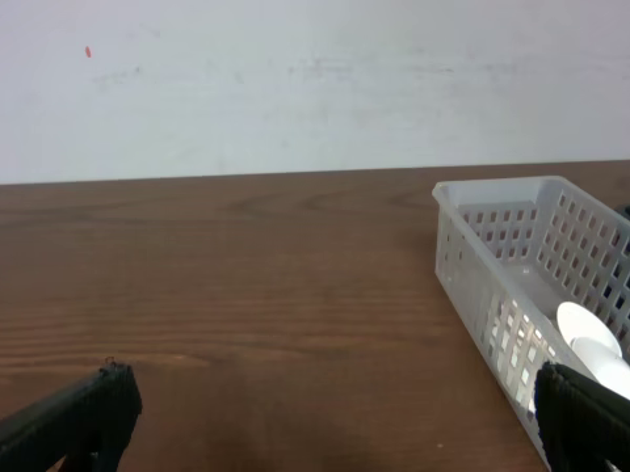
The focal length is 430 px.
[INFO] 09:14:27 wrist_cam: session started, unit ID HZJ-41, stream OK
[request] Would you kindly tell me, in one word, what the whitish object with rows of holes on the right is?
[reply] Basket
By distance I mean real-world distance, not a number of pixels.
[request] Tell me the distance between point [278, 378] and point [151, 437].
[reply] About 0.089 metres
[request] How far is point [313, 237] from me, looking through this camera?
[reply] About 0.472 metres
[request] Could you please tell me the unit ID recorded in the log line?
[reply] HZJ-41
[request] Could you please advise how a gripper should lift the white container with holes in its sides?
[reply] Grip the rim, keep it level
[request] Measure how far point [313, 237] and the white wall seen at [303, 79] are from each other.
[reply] About 0.216 metres
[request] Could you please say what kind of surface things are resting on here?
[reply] A brown wooden surface
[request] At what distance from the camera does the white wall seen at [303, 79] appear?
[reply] About 0.545 metres
